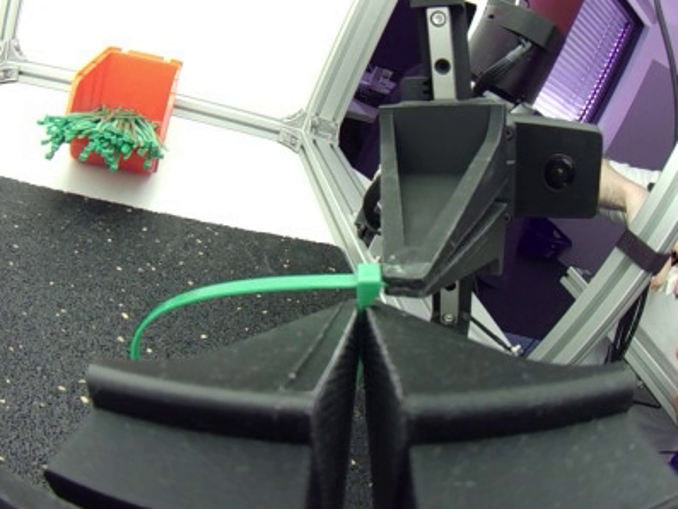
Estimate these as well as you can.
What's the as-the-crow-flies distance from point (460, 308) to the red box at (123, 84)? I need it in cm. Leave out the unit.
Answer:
63.5
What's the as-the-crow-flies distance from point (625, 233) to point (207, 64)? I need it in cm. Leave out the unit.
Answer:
74.6
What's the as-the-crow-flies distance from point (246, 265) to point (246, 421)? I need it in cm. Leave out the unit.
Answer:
39.1
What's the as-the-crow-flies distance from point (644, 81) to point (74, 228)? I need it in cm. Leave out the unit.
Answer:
362.9
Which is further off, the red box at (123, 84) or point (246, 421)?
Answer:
red box at (123, 84)
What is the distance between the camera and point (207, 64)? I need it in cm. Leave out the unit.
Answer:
67.1
